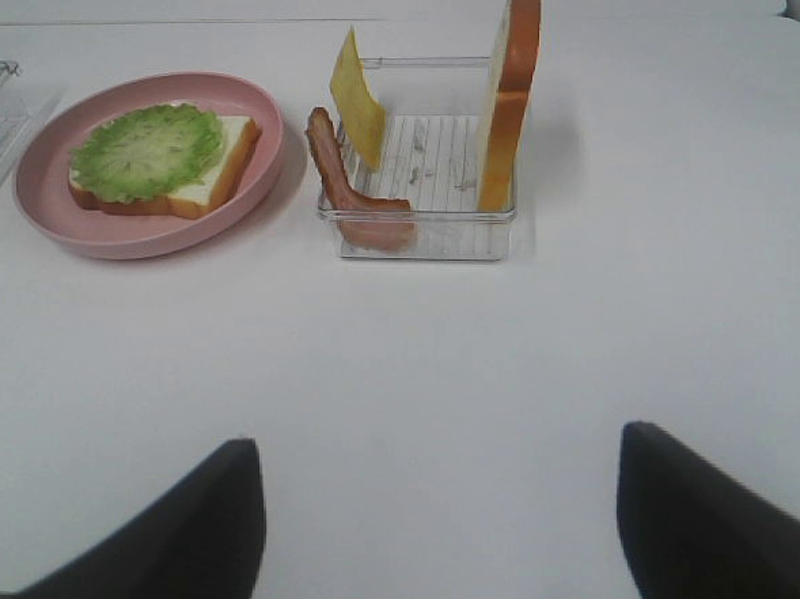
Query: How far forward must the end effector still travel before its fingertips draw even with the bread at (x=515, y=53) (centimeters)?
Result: 34.0
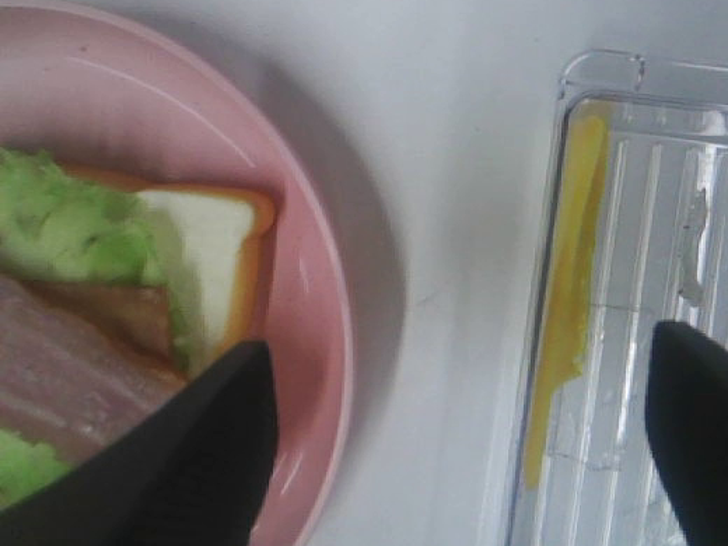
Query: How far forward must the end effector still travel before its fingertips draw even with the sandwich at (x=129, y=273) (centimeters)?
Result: 9.2
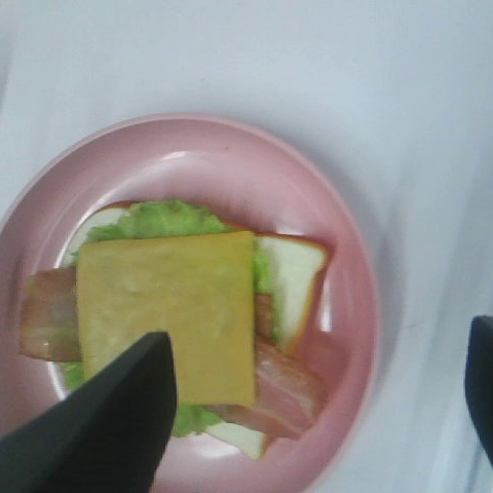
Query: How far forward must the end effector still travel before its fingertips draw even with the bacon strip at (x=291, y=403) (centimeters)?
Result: 10.2
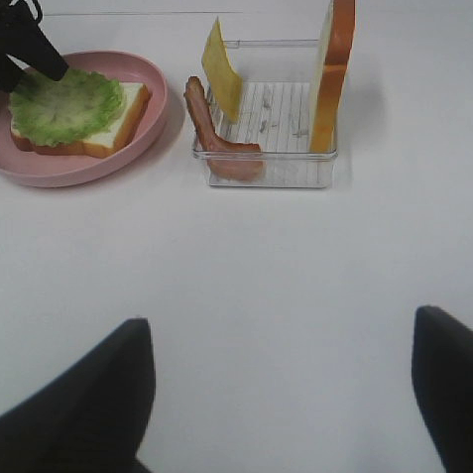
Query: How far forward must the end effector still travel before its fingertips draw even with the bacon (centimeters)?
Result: 35.4
